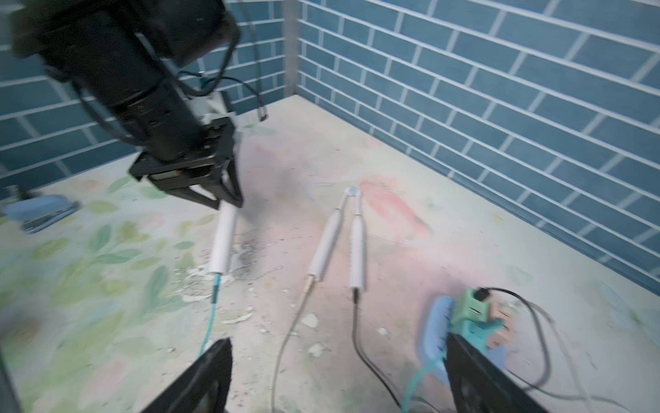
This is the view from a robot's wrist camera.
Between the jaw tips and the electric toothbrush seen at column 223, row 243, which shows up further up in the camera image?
the electric toothbrush seen at column 223, row 243
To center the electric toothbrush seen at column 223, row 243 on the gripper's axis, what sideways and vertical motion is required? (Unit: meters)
left 0.140, then down 0.073
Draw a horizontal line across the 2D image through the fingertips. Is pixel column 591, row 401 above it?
no
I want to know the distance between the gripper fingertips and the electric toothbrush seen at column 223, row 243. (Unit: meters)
0.240
